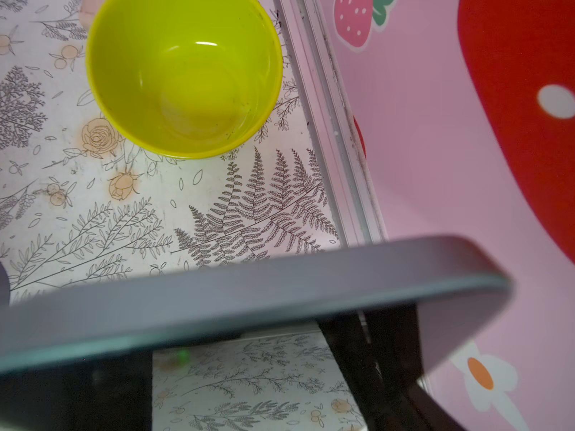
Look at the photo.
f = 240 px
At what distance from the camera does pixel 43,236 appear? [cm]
15.7
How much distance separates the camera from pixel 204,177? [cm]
18.3
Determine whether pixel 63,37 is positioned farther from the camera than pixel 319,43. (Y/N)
N
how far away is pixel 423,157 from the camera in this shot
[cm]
18.3
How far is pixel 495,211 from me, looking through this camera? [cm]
14.5
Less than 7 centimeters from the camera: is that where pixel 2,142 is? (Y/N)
N
